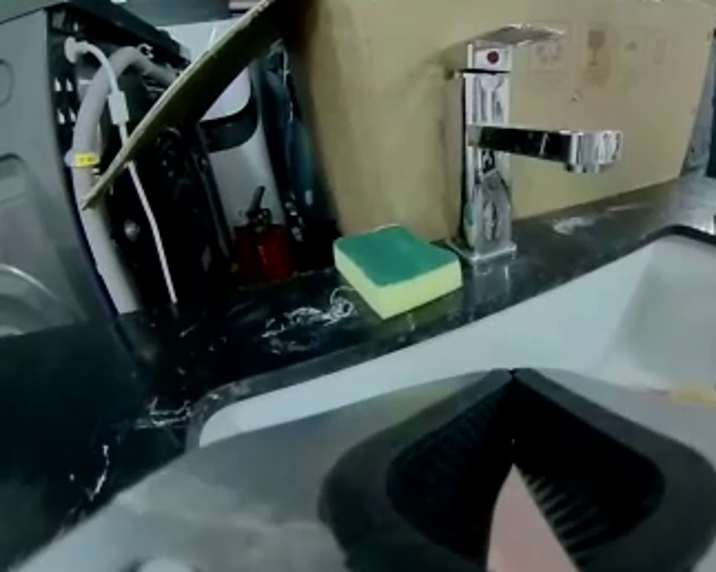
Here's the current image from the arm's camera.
how far apart the surface at column 690, row 34 and the surface at column 595, row 291
Answer: roughly 37.5 centimetres
how far apart the surface at column 714, row 378 and the surface at column 666, row 149
Answer: roughly 32.9 centimetres
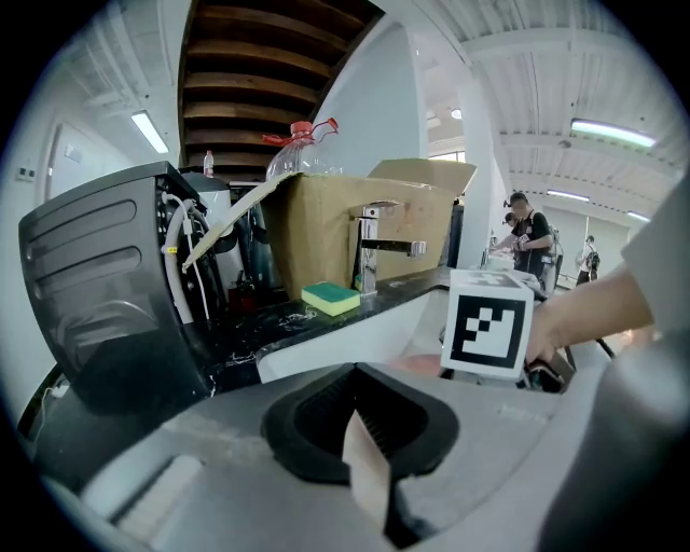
how far apart the surface at column 370, row 290 and the surface at column 328, row 228
Answer: roughly 14.6 centimetres
how far apart the surface at column 450, row 164 and the surface at column 459, row 233
Answer: roughly 92.3 centimetres
